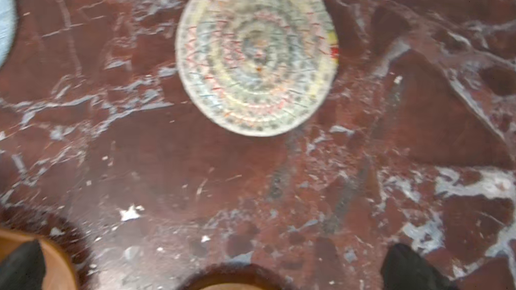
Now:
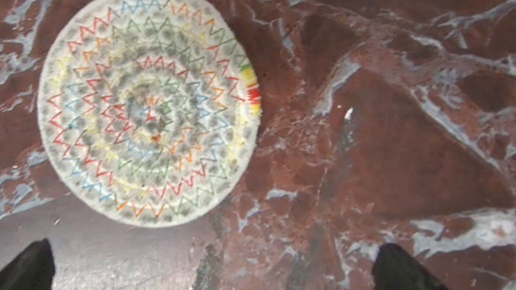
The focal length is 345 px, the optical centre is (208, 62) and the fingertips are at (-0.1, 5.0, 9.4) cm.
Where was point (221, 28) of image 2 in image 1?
[317, 1]
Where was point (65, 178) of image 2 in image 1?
[188, 87]
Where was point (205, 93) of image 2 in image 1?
[299, 44]
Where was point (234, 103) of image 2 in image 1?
[319, 55]
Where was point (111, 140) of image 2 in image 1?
[227, 66]
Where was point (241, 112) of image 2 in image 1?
[323, 62]
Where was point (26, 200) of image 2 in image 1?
[152, 102]
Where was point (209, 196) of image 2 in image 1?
[292, 118]
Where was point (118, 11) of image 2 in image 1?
out of view
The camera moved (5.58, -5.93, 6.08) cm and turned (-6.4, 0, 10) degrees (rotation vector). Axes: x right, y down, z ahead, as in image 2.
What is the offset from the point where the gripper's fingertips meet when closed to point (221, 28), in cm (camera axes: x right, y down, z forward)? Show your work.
Same point in image 1: (317, 1)
Lens distortion: small
With the camera's turn undone = (317, 1) rotated by (6.4, 0, -10) degrees = (304, -58)
Parallax in y = -58 - 28 = -86 px
Pixels from centre = -58 - 62 = -120 px
Depth = (focal length * move down - pixels from centre * move ahead) / parallax = (345 * (-5.93) - (-120) * 6.08) / (-86) = (-2045.85 - (-729.6)) / (-86) = -1316.25 / (-86) = 15.3 cm
Right of the camera = (x - centre x) * depth / focal length = (221 - 208) * 15.3 / 345 = 0.6 cm
Down from the camera = (y - centre y) * depth / focal length = (28 - 62) * 15.3 / 345 = -1.5 cm
From the fingertips = (right, down, depth) - fingertips = (0.6, -1.5, 15.3) - (-0.1, 5.0, 9.4) = (0.7, -6.5, 5.9) cm
Between the fingers? no
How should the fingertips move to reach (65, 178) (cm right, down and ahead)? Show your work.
Same point in image 1: (188, 87)
Lens distortion: small
With the camera's turn undone = (188, 87) rotated by (6.4, 0, -10) degrees = (189, 52)
Parallax in y = 52 - 178 = -126 px
Pixels from centre = 52 - 62 = -10 px
Depth = (focal length * move down - pixels from centre * move ahead) / parallax = (345 * (-5.93) - (-10) * 6.08) / (-126) = (-2045.85 - (-60.8)) / (-126) = -1985.05 / (-126) = 15.8 cm
Right of the camera ≈ -6.5 cm
Down from the camera ≈ 5.0 cm
From the fingertips = (right, down, depth) - fingertips = (-6.5, 5.0, 15.8) - (-0.1, 5.0, 9.4) = (-6.4, 0.0, 6.4) cm
Between the fingers? no
